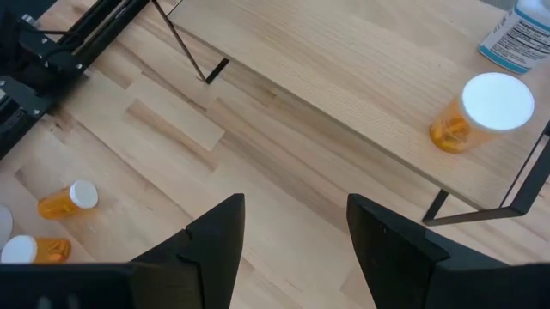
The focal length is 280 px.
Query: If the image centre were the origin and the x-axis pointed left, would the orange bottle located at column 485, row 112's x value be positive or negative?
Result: negative
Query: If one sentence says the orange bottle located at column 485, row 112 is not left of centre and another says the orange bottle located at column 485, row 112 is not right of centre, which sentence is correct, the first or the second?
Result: the first
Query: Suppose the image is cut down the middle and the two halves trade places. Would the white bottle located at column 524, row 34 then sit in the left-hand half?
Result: yes
